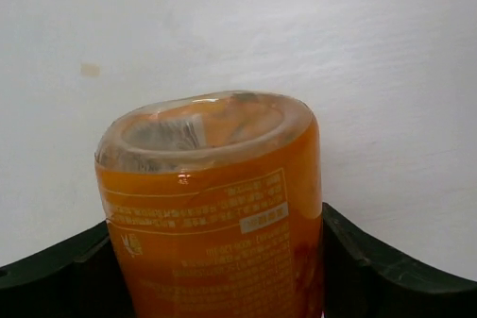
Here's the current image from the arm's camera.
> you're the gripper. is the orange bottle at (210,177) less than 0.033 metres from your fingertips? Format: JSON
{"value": false}
